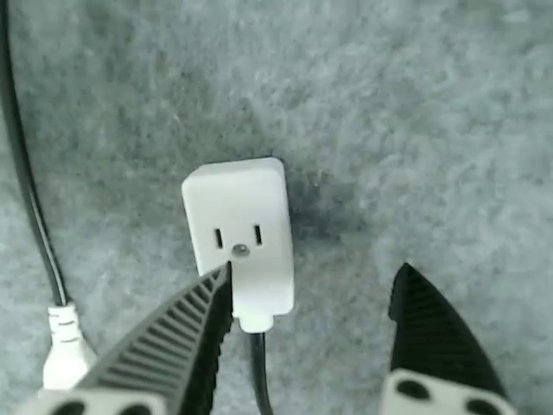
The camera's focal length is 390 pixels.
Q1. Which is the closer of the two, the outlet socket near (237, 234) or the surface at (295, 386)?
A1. Should be the outlet socket near (237, 234).

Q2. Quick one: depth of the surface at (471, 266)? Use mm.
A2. Roughly 140 mm.

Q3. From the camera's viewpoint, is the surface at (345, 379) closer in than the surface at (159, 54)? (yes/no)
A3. no

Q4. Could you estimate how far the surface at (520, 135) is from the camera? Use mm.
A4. Roughly 124 mm.

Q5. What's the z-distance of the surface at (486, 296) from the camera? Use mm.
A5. Approximately 144 mm.

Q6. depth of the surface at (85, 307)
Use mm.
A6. Estimated at 152 mm.

